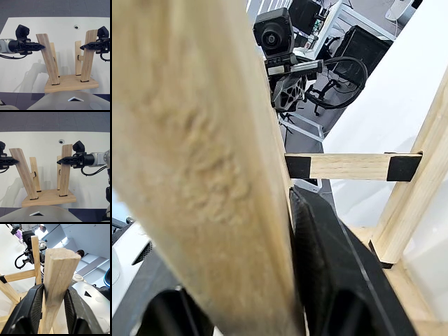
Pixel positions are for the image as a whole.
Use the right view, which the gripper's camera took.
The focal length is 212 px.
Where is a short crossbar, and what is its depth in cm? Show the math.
Position in the image: (349, 167)
Edges: (353, 153), (353, 179)
Apparent size = 179 - 153 = 26 px
Physical size ≈ 2.8 cm
Depth = focal length × physical size / apparent size = 212 × 2.8 / 26 = 22.8 cm
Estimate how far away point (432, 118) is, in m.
0.190
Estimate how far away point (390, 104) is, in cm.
42.1
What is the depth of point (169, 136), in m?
0.047
